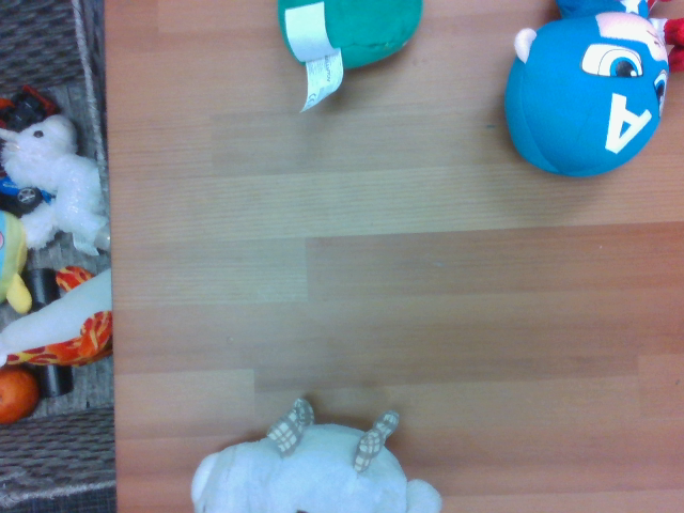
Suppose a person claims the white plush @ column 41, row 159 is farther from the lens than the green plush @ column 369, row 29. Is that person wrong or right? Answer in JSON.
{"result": "right"}
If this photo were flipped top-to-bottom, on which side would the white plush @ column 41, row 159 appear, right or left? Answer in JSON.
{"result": "left"}
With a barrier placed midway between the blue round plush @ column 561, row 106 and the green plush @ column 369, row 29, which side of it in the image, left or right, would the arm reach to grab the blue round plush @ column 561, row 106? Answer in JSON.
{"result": "right"}
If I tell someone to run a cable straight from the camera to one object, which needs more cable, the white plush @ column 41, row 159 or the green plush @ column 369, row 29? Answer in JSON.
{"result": "the white plush"}
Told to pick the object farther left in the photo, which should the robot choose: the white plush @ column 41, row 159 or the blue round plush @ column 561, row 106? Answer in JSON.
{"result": "the white plush"}
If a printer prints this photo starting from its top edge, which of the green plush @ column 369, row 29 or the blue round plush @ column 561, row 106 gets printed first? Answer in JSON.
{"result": "the green plush"}
